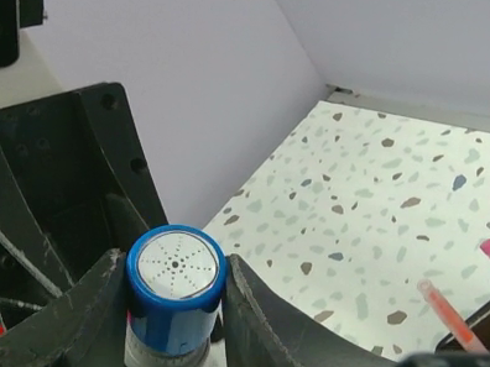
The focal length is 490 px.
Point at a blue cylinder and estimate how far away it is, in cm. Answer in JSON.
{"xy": [175, 261], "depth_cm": 13.0}
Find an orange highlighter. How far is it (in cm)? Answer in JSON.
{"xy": [465, 337], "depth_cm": 28.0}
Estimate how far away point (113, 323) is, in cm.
11.4
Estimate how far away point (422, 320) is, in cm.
45.9
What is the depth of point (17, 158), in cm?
21.0
